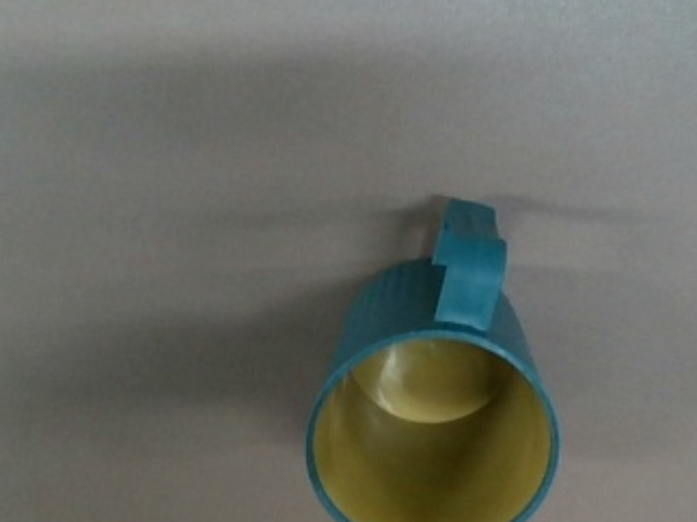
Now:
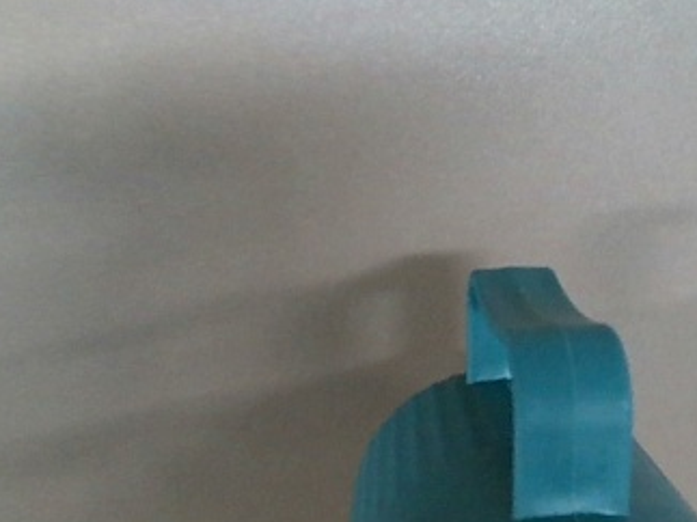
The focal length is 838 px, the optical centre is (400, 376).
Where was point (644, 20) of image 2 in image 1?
[546, 47]
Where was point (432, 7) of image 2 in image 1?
[408, 10]
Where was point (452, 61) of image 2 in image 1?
[414, 48]
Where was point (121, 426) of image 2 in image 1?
[142, 258]
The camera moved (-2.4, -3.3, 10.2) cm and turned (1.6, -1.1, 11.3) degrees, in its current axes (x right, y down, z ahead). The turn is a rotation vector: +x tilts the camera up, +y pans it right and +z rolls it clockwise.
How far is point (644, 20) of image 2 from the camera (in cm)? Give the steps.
In image 1: (546, 47)
Lens distortion: small
With the camera's turn undone = (546, 47) rotated by (-1.6, 1.1, -11.3) degrees = (496, 49)
Disparity in x = 496 - 644 = -148 px
Pixels from centre = 496 - 400 = 96 px
Depth = (focal length * move right - pixels from centre * move ahead) / disparity = (838 * (-2.4) - 96 * 10.2) / (-148) = (-2011.2 - 979.2) / (-148) = -2990.4 / (-148) = 20.2 cm
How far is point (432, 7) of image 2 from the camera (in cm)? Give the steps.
In image 1: (408, 10)
Lens distortion: small
With the camera's turn undone = (408, 10) rotated by (-1.6, 1.1, -11.3) degrees = (355, 41)
Disparity in x = 355 - 432 = -77 px
Pixels from centre = 355 - 400 = -45 px
Depth = (focal length * move right - pixels from centre * move ahead) / disparity = (838 * (-2.4) - (-45) * 10.2) / (-77) = (-2011.2 - (-459)) / (-77) = -1552.2 / (-77) = 20.2 cm
